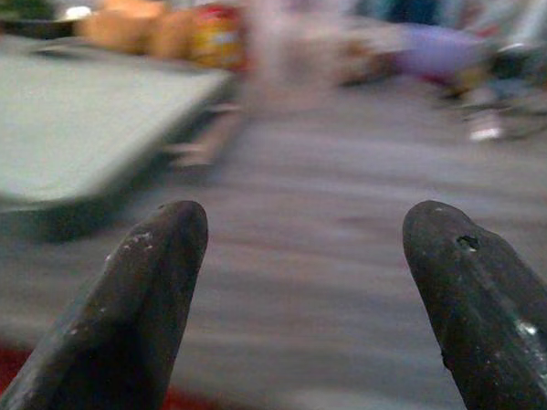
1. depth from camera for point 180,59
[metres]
It's 0.436 m away.
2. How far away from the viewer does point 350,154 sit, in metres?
Looks like 0.342 m.
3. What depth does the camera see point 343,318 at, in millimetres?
I'd estimate 187 mm.
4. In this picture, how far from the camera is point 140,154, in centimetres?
The depth is 26.4 cm.
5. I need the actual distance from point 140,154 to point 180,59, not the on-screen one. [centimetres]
Best guess: 21.9 cm.
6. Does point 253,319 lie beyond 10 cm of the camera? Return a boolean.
True
